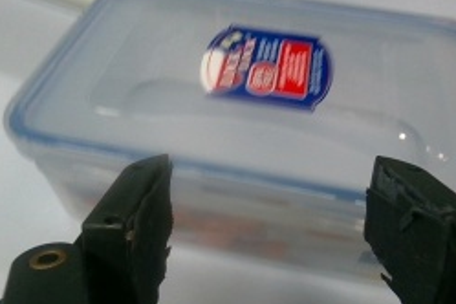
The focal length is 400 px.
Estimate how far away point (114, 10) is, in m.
0.203
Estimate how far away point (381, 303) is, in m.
0.179
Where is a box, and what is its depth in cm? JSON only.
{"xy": [275, 88], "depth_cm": 15.6}
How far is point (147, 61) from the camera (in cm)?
18.1
